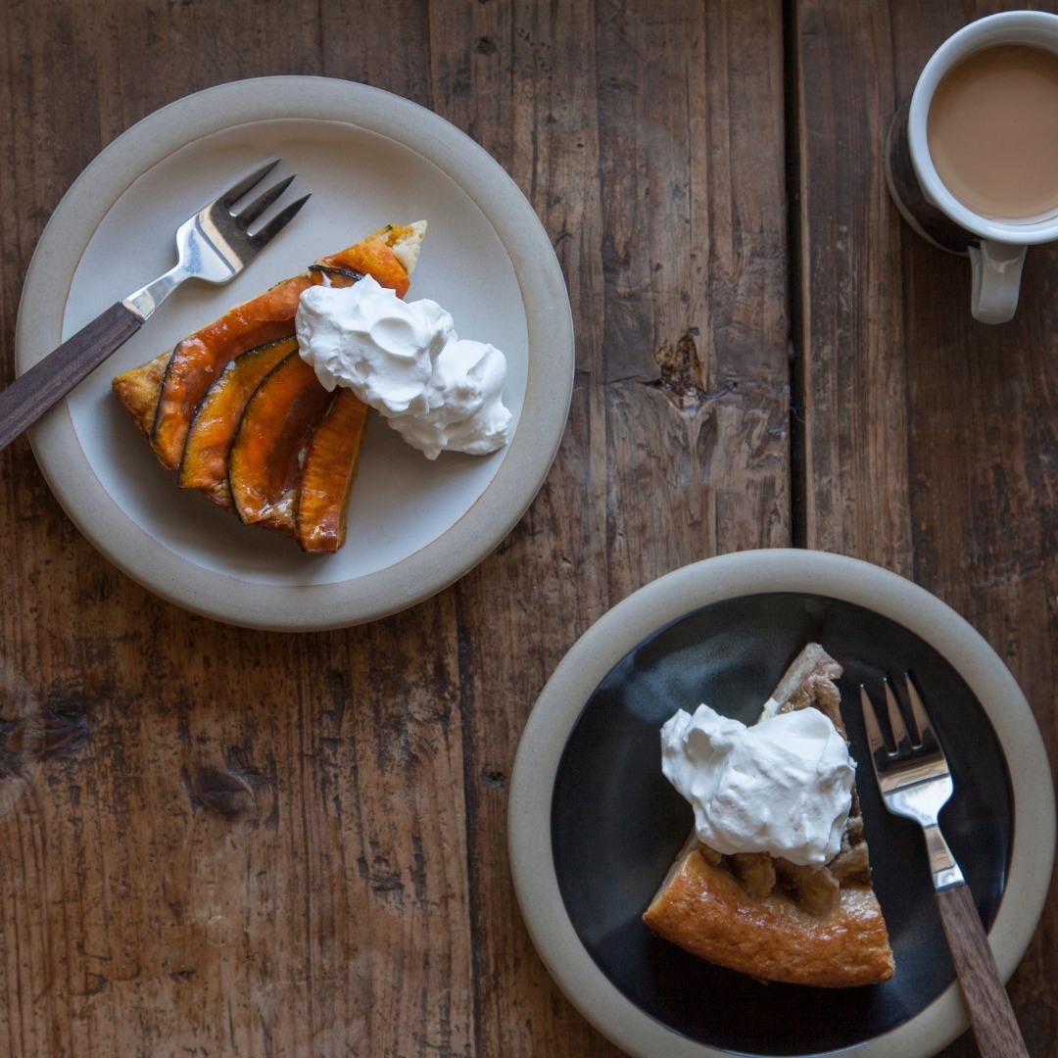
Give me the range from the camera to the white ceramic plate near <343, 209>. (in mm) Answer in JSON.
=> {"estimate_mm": 624}
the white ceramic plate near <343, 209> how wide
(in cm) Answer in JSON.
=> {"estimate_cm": 21.6}
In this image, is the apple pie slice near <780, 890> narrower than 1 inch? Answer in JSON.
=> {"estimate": false}
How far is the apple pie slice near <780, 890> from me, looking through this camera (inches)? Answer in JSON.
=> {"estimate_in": 23.8}
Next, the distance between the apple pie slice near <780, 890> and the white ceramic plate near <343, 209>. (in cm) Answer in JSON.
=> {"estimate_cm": 31.9}
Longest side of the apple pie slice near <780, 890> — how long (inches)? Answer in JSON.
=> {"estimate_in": 5.1}
